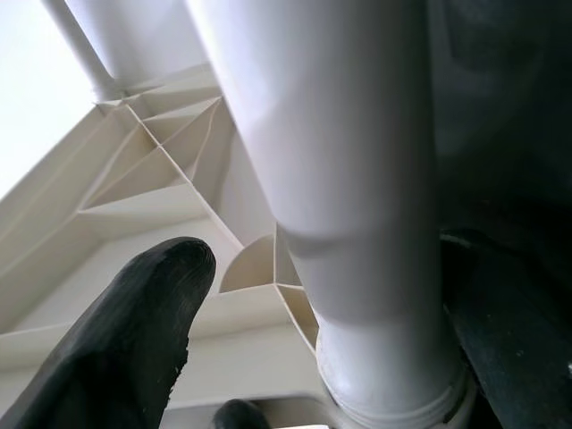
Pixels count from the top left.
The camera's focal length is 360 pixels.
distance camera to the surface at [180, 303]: 7.6 centimetres.
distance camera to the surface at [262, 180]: 7.0 centimetres.
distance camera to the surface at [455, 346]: 8.6 centimetres.
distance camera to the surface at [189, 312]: 8.1 centimetres.
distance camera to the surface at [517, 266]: 6.8 centimetres.
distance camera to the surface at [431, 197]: 6.7 centimetres.
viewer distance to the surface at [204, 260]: 9.1 centimetres.
